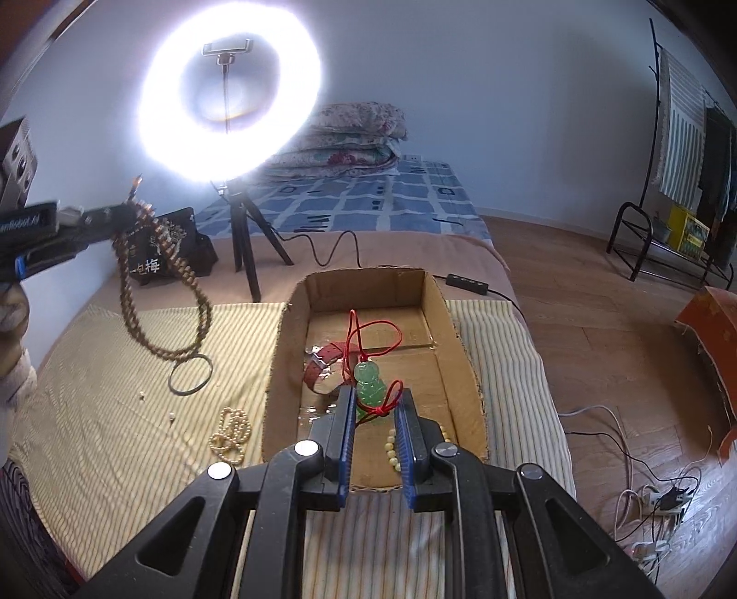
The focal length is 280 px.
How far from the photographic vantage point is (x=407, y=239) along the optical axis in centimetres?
56.3

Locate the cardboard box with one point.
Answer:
(465, 349)

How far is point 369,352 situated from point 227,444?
193mm

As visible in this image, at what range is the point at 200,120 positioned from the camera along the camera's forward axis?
0.278 metres

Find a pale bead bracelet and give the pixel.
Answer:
[392,449]

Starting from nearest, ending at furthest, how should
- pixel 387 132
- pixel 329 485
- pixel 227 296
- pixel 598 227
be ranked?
pixel 329 485 → pixel 227 296 → pixel 387 132 → pixel 598 227

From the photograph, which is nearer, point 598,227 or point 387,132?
point 387,132

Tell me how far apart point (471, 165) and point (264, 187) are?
113.3 cm

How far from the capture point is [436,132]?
128.4cm

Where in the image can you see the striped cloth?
(115, 414)

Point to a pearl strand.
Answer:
[230,436]

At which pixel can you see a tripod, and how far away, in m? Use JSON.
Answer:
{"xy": [242, 221], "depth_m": 0.391}

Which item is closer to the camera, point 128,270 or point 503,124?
point 128,270

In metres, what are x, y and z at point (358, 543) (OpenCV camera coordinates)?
(-0.010, 0.185, 0.182)

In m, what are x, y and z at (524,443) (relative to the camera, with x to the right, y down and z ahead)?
(0.159, 0.127, 0.241)

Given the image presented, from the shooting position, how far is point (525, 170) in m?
1.314

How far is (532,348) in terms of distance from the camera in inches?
13.21

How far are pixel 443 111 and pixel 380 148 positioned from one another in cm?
61.4

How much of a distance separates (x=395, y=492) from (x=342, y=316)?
0.761ft

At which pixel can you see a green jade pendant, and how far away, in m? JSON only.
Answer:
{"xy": [369, 384], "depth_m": 0.127}

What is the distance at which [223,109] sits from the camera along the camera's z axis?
0.901ft

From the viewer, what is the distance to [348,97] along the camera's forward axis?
1197mm

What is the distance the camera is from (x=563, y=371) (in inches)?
26.99
